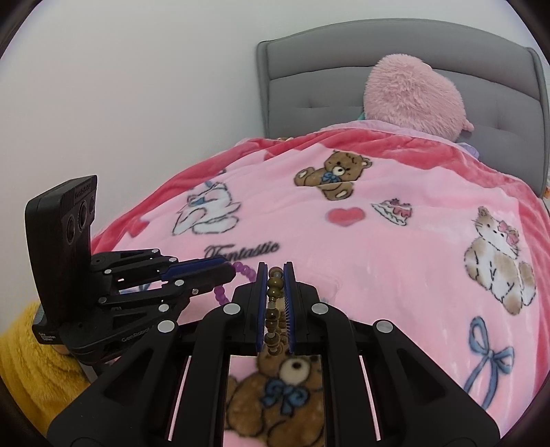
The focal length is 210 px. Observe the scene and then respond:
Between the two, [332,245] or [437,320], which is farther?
[332,245]

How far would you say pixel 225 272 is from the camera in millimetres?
164

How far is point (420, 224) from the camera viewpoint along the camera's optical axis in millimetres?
362

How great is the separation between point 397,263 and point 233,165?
64.4cm

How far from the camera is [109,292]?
10.7 centimetres

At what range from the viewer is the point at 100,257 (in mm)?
147

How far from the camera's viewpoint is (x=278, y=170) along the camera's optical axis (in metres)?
0.651

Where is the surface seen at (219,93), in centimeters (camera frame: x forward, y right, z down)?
(93.6, -27.8, -64.4)

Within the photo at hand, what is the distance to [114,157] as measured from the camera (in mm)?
678

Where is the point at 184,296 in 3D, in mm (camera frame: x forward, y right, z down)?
(130, -62, 54)

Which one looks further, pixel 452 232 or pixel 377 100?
pixel 377 100

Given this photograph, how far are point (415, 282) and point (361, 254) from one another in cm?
11.0

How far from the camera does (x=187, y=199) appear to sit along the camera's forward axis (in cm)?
63.6

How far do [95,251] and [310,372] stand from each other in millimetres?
665

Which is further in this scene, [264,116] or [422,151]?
[264,116]

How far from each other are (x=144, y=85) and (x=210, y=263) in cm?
93.9

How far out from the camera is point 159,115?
767 millimetres

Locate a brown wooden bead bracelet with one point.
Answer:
(274, 292)
